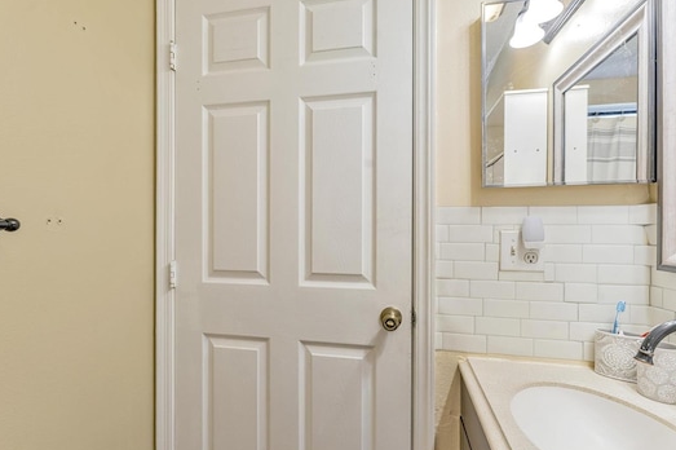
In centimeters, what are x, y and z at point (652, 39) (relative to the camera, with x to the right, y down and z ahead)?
(82, -48, 91)

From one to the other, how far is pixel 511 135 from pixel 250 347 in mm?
1047

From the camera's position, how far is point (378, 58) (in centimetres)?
105

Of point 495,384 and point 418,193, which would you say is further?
point 418,193

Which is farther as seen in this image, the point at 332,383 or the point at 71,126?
the point at 332,383

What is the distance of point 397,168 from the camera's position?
1045 millimetres

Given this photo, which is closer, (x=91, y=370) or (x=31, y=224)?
(x=31, y=224)

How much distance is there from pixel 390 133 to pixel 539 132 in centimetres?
42

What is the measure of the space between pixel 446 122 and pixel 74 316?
3.89ft

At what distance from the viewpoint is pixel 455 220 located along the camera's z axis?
1054 mm

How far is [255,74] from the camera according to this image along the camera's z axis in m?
1.13

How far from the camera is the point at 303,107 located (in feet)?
3.61

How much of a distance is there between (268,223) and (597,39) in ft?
3.56

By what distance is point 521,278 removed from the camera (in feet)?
3.33

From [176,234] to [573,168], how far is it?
4.11 feet

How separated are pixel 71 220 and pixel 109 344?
0.39 meters

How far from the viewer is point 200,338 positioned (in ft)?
3.89

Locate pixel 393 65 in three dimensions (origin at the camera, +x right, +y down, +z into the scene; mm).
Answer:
(167, -480, 1041)

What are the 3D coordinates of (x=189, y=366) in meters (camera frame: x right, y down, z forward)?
(-0.51, 0.49, 1.19)

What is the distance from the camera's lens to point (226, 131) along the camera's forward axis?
3.79ft

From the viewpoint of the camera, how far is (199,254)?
1.19m
